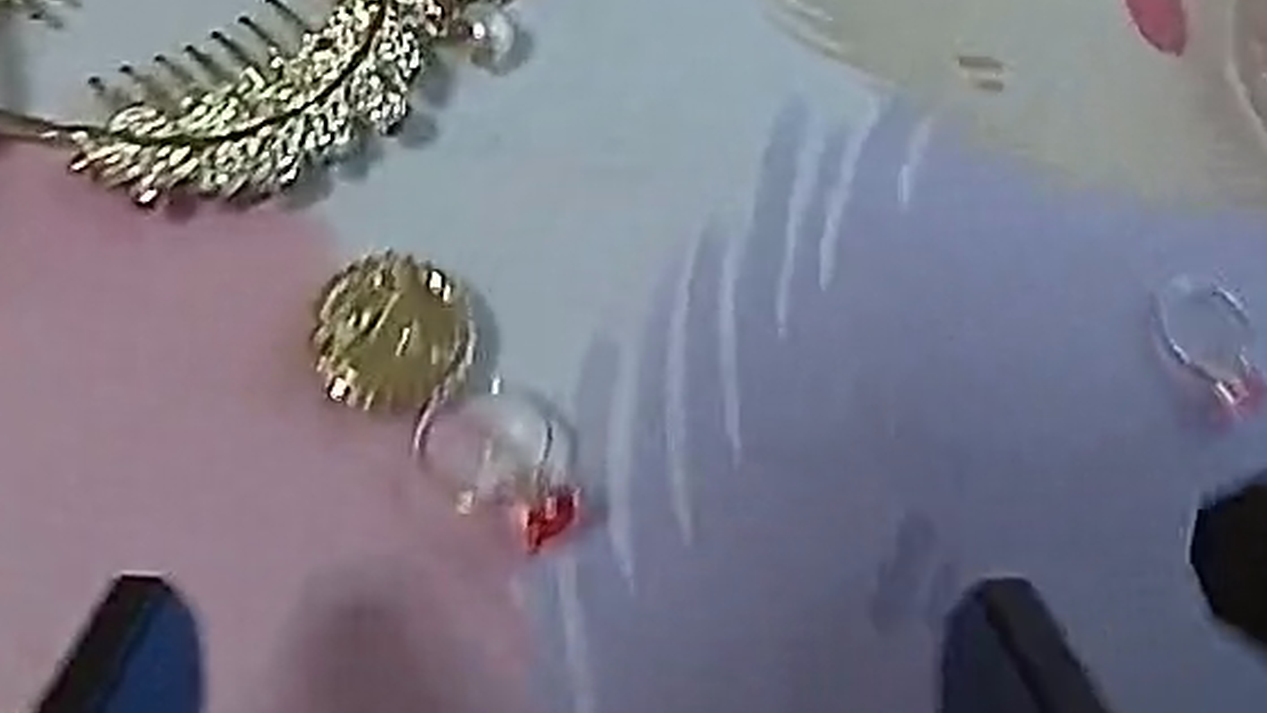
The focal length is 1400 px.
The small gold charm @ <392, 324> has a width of 0.019 meters.
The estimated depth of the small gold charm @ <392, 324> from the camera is 0.161 meters.
